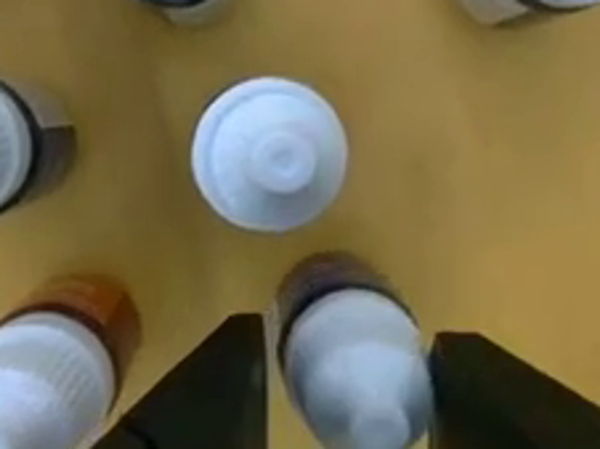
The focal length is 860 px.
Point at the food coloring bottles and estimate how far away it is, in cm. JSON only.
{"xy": [272, 155], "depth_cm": 8.6}
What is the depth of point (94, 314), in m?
0.112
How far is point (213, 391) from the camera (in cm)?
8.0
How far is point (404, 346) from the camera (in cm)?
9.6
